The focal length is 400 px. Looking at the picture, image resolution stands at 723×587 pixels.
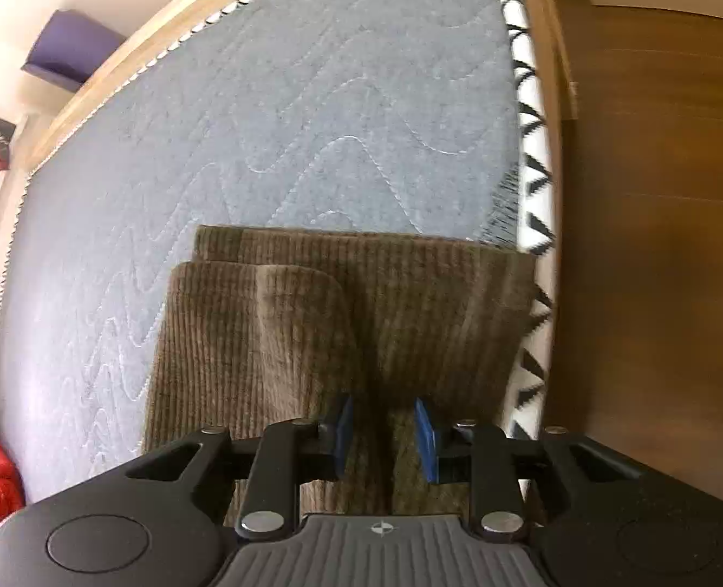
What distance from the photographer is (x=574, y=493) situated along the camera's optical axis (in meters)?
0.059

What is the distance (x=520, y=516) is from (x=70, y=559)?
0.073m

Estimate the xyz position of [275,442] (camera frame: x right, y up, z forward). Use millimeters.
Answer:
(-19, -33, 86)

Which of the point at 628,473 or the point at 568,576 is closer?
the point at 568,576

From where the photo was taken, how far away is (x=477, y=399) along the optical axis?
15.3 centimetres

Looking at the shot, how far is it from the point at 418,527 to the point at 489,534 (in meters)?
0.011

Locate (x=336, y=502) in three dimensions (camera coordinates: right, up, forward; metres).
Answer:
(-0.009, -0.073, 0.129)

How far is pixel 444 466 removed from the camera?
8.9cm

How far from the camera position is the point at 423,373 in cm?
15.8

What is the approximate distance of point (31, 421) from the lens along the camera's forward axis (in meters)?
0.576

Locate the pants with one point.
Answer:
(291, 348)

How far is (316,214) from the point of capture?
0.813ft

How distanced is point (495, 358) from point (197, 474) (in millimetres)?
123

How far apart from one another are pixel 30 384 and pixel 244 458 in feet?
2.705

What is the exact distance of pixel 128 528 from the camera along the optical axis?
0.164 feet

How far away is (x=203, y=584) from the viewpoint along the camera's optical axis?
4.2cm

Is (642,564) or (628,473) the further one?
(628,473)
